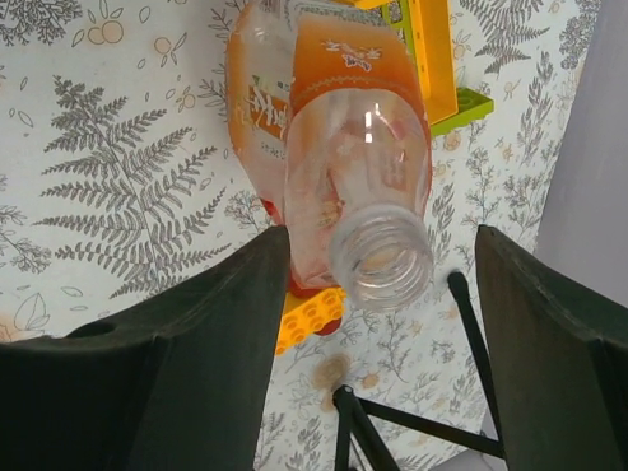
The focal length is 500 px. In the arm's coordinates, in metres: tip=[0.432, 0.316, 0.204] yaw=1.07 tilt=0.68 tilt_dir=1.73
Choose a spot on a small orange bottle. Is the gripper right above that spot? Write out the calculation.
Small orange bottle: pixel (329, 127)
Spot straight below the gripper: (366, 220)
Offset right in the picture ≈ -0.001 m
Offset up in the picture ≈ 0.025 m
Picture right, in the arm's axes = (cos(yaw), sin(yaw)) = (cos(1.07), sin(1.07)) = (0.480, 0.877)
Picture up, in the arm's axes = (-sin(yaw), cos(yaw)) = (-0.877, 0.480)
Move = offset right × picture right + offset up × picture up = -0.001 × (0.480, 0.877) + 0.025 × (-0.877, 0.480) = (-0.022, 0.011) m
Goal = tip + move = (0.432, 0.316) + (-0.022, 0.011) = (0.410, 0.327) m
Length of the move = √((-0.022)² + 0.011²) = 0.025 m
Lined up (within 0.02 m)? 0.025 ≥ 0.02, so no
